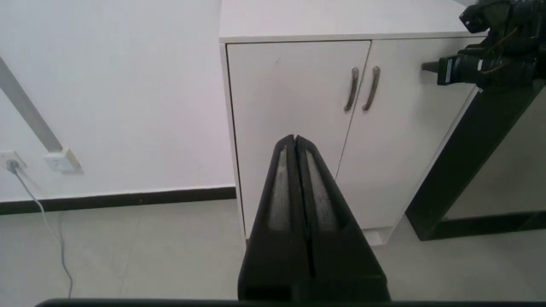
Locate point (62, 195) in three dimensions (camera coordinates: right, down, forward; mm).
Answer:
(-835, 155, 1106)

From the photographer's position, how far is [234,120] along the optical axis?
1.845 ft

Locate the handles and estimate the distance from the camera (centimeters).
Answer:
(353, 89), 55.1 centimeters

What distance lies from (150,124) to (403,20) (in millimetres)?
773

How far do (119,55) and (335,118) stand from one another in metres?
0.60

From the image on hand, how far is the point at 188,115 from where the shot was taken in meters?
0.91

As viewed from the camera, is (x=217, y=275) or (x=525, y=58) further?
(x=217, y=275)

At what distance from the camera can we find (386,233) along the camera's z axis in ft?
3.40

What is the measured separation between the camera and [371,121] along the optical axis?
0.63 metres

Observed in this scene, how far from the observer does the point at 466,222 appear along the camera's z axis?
107.7 centimetres

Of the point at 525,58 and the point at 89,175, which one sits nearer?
the point at 525,58

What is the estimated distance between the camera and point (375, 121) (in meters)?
0.63

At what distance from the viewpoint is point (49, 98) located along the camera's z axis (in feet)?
2.69

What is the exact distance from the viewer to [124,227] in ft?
3.65

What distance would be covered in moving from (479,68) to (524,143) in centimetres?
49.8

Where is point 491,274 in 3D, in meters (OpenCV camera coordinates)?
(0.826, 0.443, 1.048)

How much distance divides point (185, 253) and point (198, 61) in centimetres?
69.3

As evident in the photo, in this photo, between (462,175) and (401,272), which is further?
(401,272)
